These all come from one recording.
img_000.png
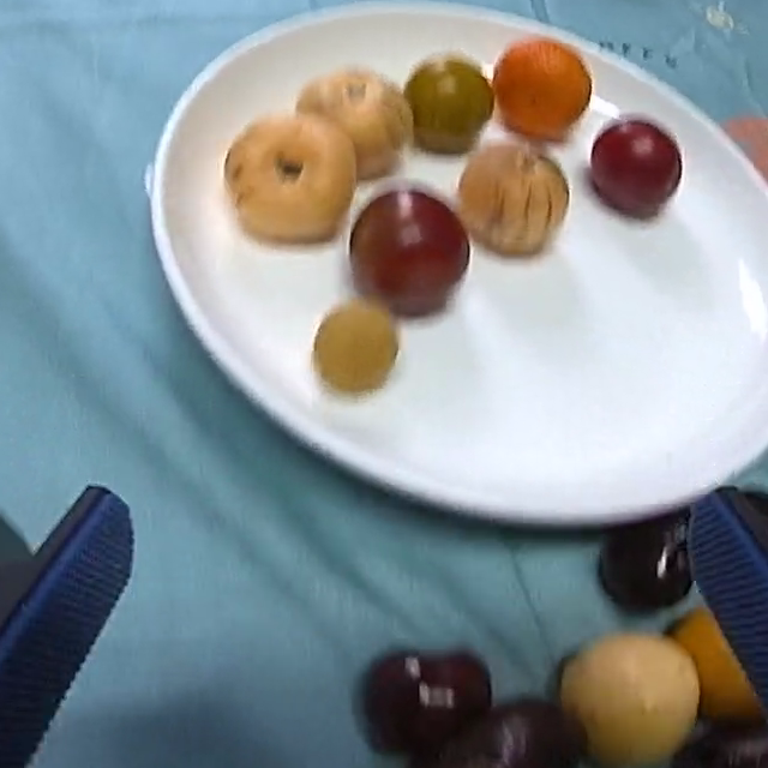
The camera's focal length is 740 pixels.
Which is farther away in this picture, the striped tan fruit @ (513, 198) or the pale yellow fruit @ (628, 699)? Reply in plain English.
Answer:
The striped tan fruit.
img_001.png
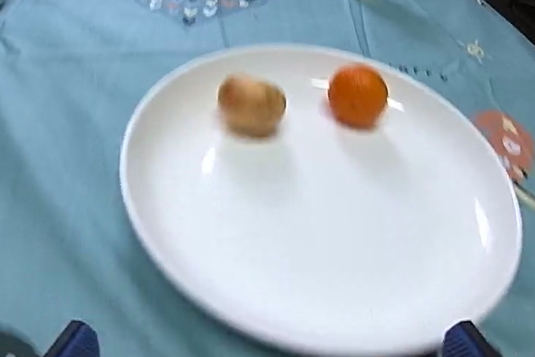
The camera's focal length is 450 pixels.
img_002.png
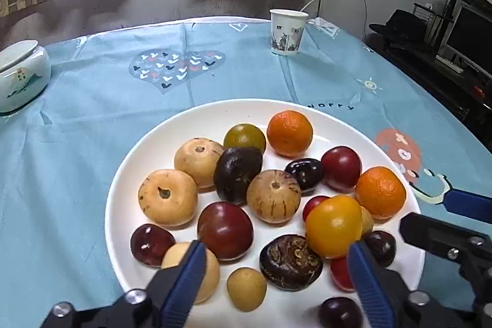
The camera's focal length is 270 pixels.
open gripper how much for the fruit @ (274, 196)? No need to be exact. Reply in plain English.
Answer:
Roughly 40 millimeters.
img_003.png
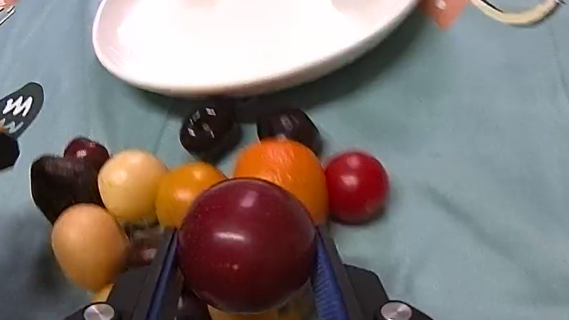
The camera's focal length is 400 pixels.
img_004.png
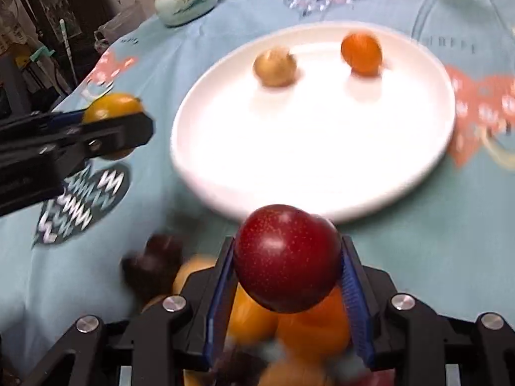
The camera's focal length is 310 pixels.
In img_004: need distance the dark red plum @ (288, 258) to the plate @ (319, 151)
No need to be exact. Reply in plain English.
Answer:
Looks like 166 millimeters.
